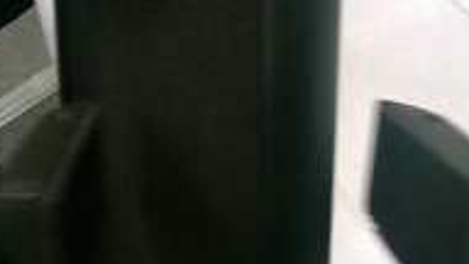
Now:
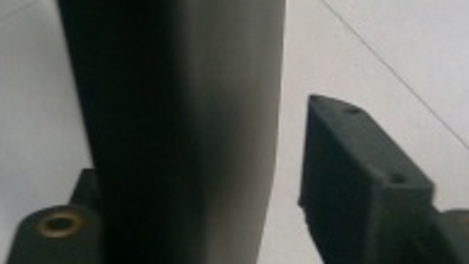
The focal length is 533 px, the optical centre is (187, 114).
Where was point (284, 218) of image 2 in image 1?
hidden
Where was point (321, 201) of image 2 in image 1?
on the gripper
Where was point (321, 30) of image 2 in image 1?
out of view
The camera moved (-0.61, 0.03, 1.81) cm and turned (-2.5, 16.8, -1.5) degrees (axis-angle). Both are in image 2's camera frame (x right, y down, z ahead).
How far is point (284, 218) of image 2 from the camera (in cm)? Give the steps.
Match in image 1: hidden, so can't triangulate
Estimated depth ≈ 19.6 cm
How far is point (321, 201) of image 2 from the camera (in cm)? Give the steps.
Match in image 1: it moves with the camera, so can't triangulate
Estimated depth ≈ 9.5 cm
